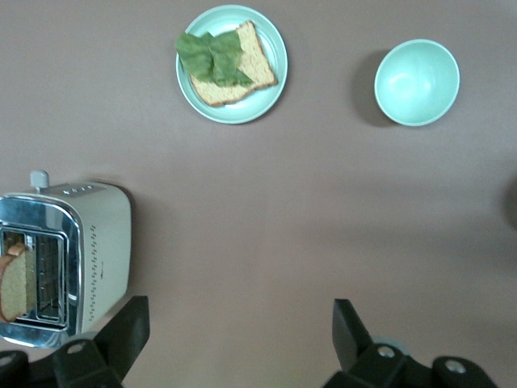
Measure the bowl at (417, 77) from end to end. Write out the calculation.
True span ~ 13.8 cm
Endpoints: (416, 39), (416, 125)
Apparent span = 125 - 39 = 86 px
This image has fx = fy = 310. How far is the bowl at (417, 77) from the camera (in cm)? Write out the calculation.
Distance from the camera = focal length * true span / apparent span = 310 * 13.8 / 86 = 49.7 cm
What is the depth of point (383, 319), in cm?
63.9
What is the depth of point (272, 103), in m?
0.558
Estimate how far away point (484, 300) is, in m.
0.618
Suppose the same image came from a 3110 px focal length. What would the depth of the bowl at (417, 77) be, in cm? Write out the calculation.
Distance from the camera = focal length * true span / apparent span = 3110 * 13.8 / 86 = 499.0 cm
